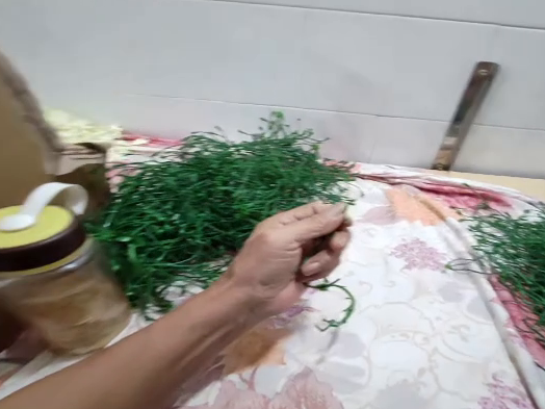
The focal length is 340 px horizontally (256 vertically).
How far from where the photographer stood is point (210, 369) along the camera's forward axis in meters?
0.32

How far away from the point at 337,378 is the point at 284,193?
28.4 centimetres

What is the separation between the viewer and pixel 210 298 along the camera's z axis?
0.836 ft

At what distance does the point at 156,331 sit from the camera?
0.836ft

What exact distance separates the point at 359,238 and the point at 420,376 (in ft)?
0.76

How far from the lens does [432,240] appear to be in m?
0.45

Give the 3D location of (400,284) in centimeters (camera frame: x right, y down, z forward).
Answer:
(15.4, 12.8, 37.9)

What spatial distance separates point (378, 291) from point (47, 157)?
391 millimetres

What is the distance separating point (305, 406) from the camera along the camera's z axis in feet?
0.91

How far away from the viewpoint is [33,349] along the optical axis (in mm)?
371

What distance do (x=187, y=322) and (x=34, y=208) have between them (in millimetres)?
147

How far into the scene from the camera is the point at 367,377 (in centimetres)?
29.1

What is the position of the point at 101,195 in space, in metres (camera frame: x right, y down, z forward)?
(-0.197, -0.013, 0.453)

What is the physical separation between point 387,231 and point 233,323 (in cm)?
29.9

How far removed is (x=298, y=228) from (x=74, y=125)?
672 mm

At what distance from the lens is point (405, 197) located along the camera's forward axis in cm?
54.5

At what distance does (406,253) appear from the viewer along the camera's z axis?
1.407 ft

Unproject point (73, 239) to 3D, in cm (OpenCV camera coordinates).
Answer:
(-13.4, 3.3, 26.5)
